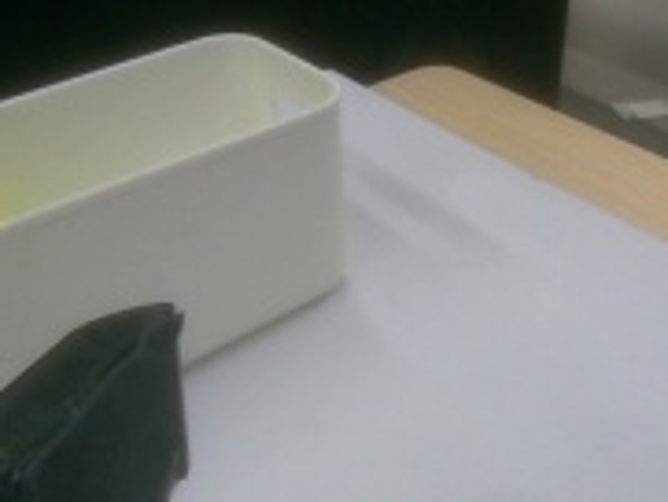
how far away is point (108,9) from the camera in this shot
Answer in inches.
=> about 44.1 in
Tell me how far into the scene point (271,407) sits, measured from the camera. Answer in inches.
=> about 12.6 in
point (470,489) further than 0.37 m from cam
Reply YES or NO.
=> NO
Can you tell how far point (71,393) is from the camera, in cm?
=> about 7.7 cm
